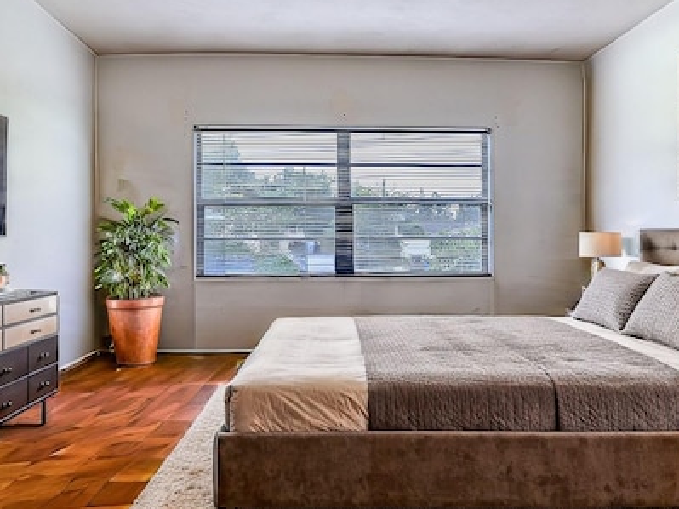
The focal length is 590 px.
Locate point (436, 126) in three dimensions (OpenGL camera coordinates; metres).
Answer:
(0.93, 1.23, -5.63)

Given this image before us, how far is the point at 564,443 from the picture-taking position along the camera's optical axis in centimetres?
220

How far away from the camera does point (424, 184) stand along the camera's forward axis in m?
5.70

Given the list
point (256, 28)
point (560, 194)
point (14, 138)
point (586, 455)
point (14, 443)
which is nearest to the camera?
point (586, 455)

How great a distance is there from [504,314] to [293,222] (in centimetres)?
223

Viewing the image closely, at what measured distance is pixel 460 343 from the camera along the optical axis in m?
3.00

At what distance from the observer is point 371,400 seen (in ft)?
7.34

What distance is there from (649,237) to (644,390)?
242cm

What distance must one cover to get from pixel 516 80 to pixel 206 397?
4053 mm

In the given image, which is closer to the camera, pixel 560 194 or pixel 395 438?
pixel 395 438

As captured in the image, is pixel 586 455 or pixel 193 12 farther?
pixel 193 12

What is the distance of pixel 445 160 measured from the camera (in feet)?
18.7

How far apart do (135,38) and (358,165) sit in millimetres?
2274

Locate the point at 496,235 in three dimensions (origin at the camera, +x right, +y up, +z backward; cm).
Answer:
(152, 18, -569)

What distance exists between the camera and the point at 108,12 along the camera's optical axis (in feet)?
14.9

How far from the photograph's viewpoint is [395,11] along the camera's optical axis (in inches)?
175

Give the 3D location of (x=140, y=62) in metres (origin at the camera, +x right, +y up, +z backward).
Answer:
(-1.88, 1.82, -5.56)

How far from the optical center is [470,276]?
570cm

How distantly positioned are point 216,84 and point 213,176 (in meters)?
0.86

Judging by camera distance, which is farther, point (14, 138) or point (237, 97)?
point (237, 97)

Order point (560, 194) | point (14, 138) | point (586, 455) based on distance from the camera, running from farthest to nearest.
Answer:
point (560, 194) → point (14, 138) → point (586, 455)

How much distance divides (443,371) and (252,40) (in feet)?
12.5

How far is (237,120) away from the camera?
5.57 m
